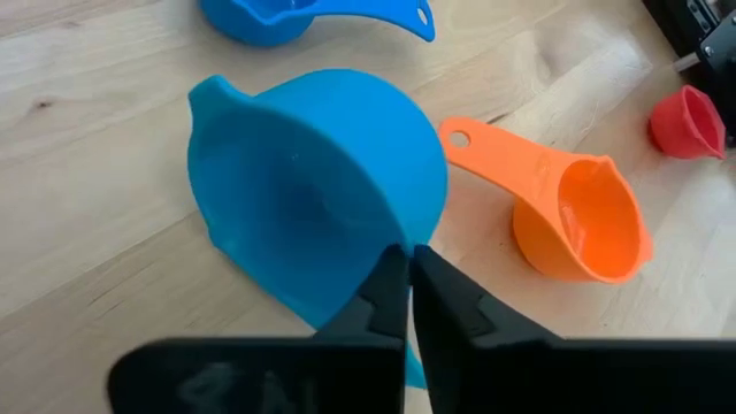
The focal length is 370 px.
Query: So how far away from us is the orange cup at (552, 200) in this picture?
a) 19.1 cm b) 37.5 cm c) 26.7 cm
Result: a)
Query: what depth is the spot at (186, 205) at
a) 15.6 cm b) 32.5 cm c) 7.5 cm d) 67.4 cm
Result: a)
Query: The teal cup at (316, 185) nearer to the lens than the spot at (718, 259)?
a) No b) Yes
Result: b)
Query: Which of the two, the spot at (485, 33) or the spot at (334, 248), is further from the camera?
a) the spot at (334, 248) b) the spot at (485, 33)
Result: b)
